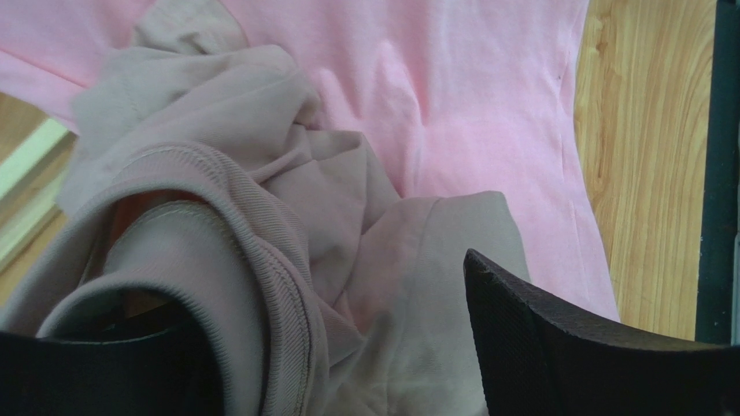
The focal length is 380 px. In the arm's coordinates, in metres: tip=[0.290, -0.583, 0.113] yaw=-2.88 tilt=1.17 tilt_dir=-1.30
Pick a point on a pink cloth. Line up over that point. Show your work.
Pink cloth: pixel (469, 78)
Where the gripper would land: (374, 270)
Error right in the image ~ 0.060 m
Error up in the image ~ 0.128 m
Image right, in the arm's axes = (cos(yaw), sin(yaw)) = (cos(-2.88), sin(-2.88)) = (-0.966, -0.259)
Image up, in the arm's axes = (-sin(yaw), cos(yaw)) = (0.259, -0.966)
Move = error right * image right + error up * image up = 0.060 * (-0.966, -0.259) + 0.128 * (0.259, -0.966) = (-0.025, -0.139) m
Goal = tip + move = (0.290, -0.583) + (-0.025, -0.139) = (0.265, -0.722) m
Distance to move = sqrt((-0.025)**2 + (-0.139)**2) = 0.141 m
Lined up before the move (within 0.02 m)? 0.141 >= 0.02, so no
